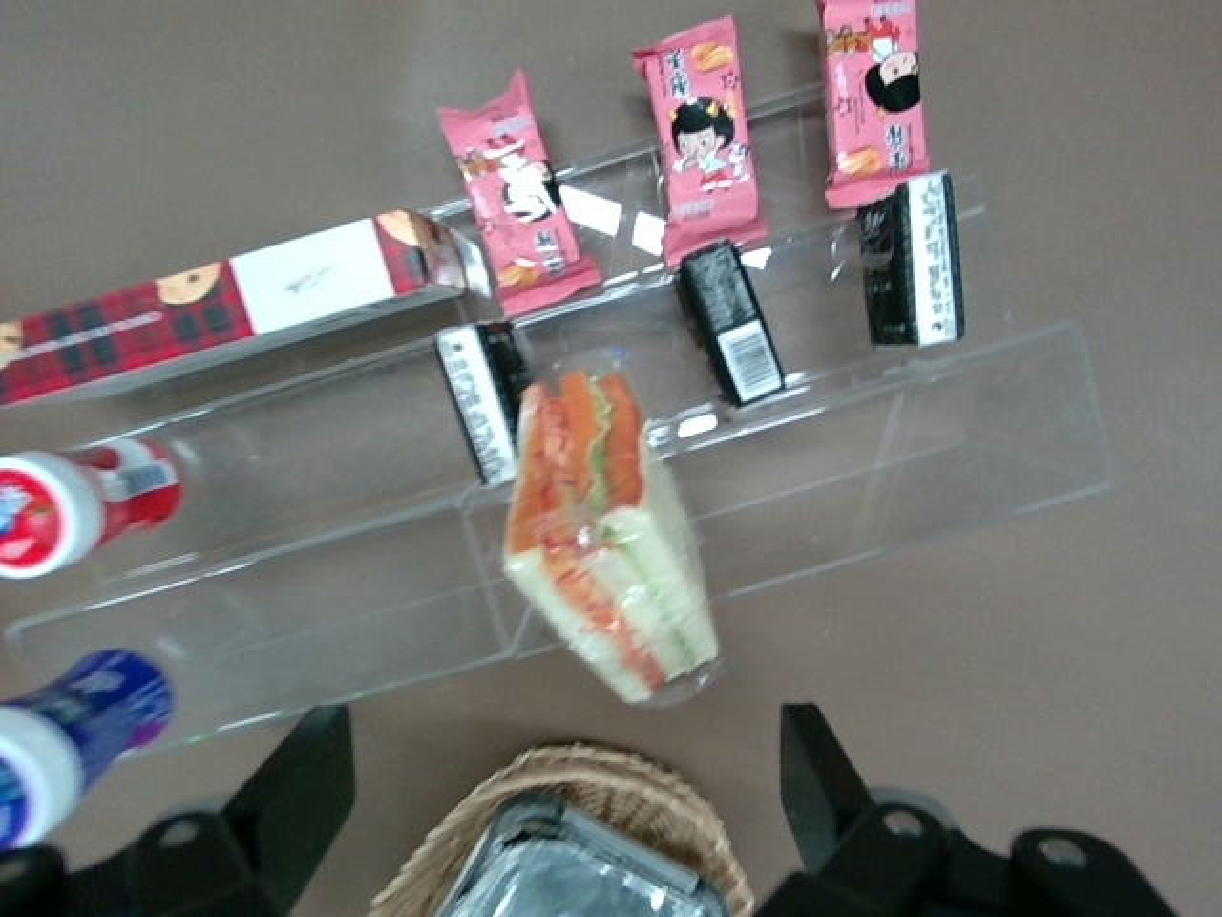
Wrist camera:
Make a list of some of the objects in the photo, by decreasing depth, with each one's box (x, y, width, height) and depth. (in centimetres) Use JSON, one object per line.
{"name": "clear plastic tray", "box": [6, 90, 1103, 655], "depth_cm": 49.0}
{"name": "wicker basket", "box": [369, 745, 385, 172], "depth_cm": 48.7}
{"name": "small black package", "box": [435, 791, 294, 126], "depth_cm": 44.5}
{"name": "pink snack packet", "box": [437, 71, 164, 246], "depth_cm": 39.7}
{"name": "pink snack packet", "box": [817, 0, 113, 208], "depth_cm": 38.9}
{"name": "pink snack packet", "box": [634, 15, 134, 251], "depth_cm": 38.8}
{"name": "red plaid cookie box", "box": [0, 210, 485, 197], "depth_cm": 36.1}
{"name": "small black package", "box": [435, 323, 98, 162], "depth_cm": 33.6}
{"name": "small black package", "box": [678, 241, 107, 166], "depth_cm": 33.1}
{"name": "small black package", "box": [857, 172, 107, 174], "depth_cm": 32.4}
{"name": "red bottle", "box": [0, 439, 181, 140], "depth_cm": 31.9}
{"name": "blue bottle", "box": [0, 650, 174, 198], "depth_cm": 29.8}
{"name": "wrapped sandwich", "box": [504, 373, 214, 330], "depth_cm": 23.2}

